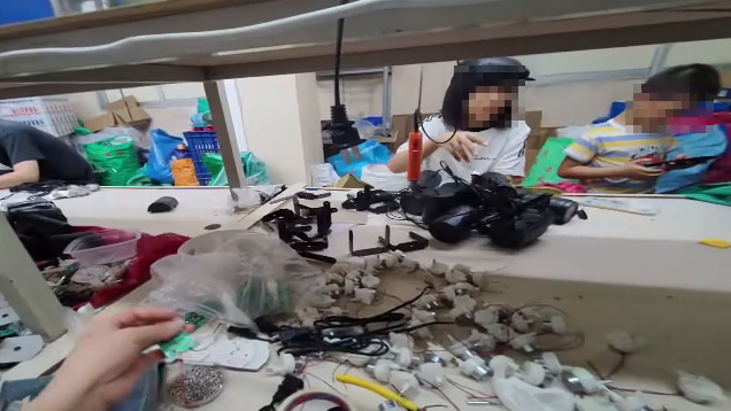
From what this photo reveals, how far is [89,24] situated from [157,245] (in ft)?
1.95

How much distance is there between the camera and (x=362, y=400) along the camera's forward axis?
1.315ft

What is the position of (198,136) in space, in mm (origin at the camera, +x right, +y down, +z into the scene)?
(-1223, -668, 2539)

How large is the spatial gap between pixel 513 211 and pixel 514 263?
0.510 feet

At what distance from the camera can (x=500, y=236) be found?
841mm

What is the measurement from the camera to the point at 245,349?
474 millimetres

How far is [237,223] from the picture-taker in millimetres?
977

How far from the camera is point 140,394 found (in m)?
0.39

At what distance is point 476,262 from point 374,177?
1071mm

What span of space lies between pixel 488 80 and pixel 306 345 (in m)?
1.13

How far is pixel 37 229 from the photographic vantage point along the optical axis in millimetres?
831

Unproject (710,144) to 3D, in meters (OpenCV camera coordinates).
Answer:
(1.561, -0.367, 1.985)

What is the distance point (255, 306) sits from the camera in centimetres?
53.2

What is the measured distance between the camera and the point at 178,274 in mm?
475

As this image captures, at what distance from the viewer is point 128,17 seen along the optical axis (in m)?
0.27

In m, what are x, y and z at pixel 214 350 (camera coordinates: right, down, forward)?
(-0.210, 0.272, 0.472)
